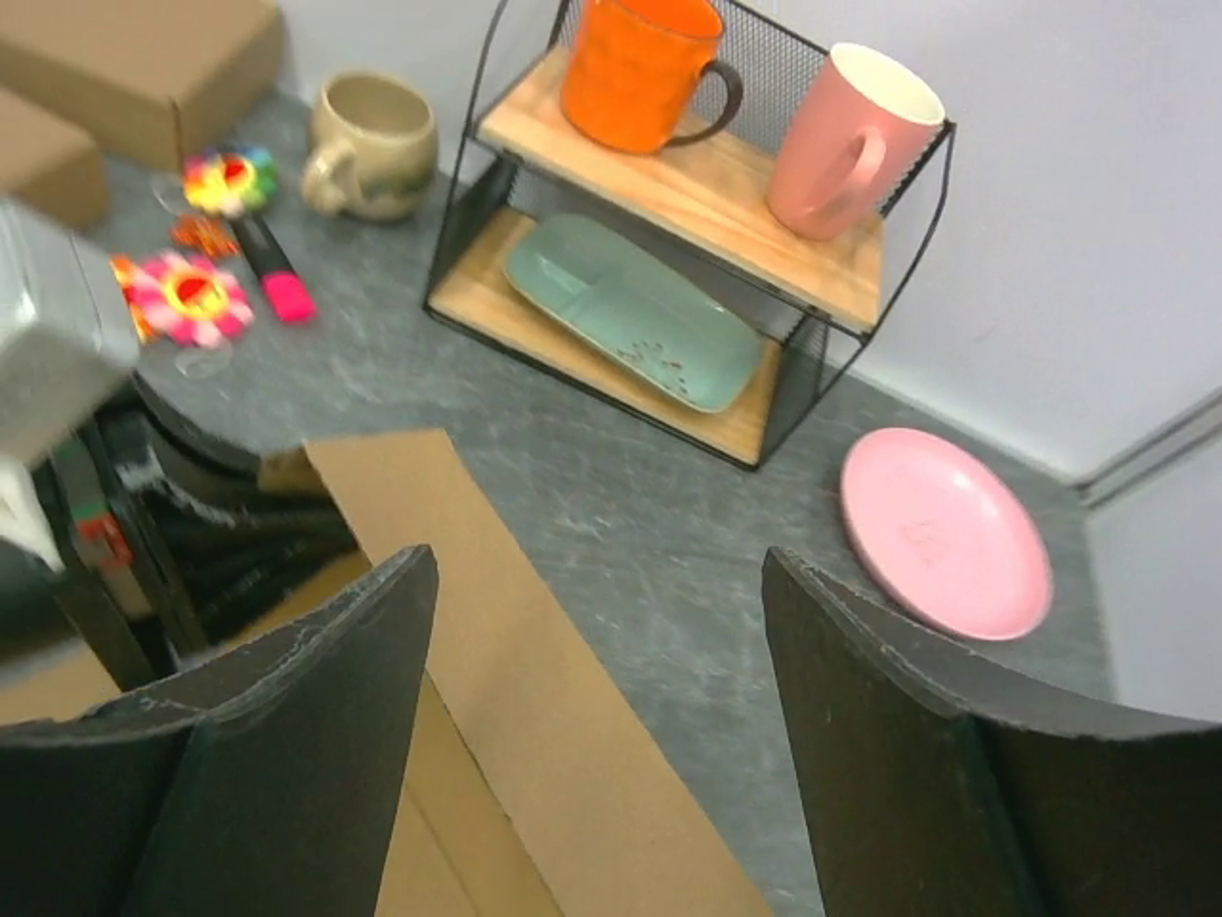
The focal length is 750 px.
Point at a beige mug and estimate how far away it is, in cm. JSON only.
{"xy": [371, 167], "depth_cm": 55.9}
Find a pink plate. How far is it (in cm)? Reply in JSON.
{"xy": [944, 535], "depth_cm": 63.6}
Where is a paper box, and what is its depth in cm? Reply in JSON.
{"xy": [52, 170], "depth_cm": 46.7}
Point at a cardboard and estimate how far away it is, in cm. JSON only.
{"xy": [155, 75], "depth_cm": 54.1}
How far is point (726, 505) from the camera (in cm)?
57.9
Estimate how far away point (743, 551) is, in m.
0.560
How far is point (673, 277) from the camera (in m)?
0.651
